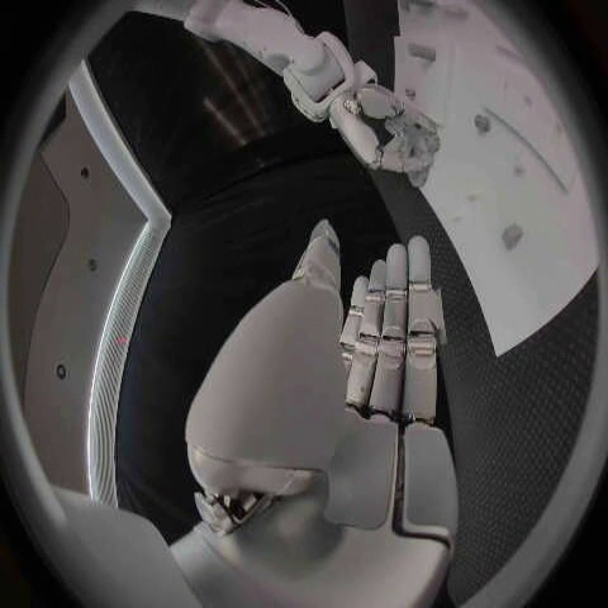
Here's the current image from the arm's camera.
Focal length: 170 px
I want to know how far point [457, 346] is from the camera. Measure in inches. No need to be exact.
Somewhere near 9 inches.
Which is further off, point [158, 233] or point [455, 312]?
Point [158, 233] lies farther out.
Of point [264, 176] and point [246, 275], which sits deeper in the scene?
That would be point [264, 176].
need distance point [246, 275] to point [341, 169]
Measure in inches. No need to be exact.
It's about 35 inches.
